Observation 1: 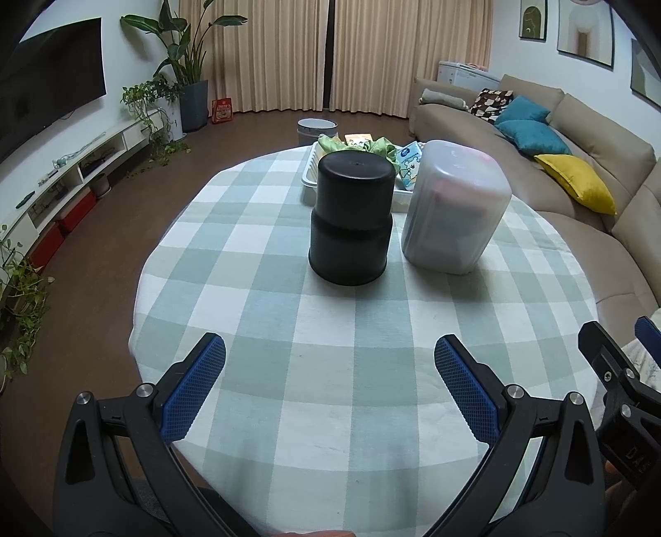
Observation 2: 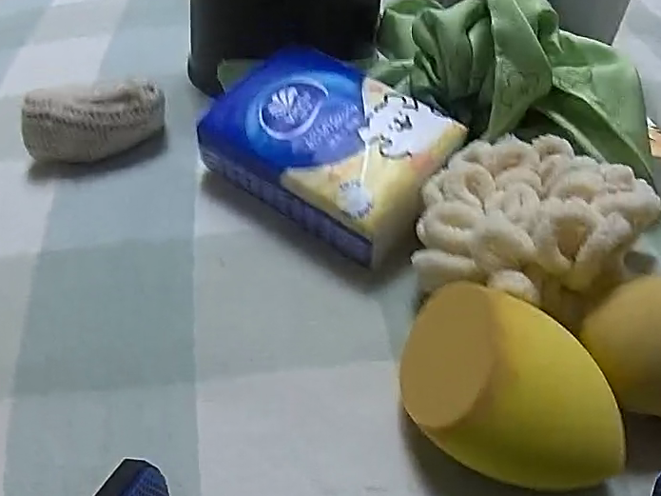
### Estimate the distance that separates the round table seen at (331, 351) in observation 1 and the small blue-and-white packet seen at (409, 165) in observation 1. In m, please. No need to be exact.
0.31

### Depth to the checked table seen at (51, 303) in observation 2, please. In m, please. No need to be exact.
0.15

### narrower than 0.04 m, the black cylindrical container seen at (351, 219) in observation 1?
Nope

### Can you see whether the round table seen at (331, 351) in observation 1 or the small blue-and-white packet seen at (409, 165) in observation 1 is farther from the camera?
small blue-and-white packet

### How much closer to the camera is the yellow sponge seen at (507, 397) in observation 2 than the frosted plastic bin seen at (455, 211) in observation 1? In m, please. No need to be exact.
0.10

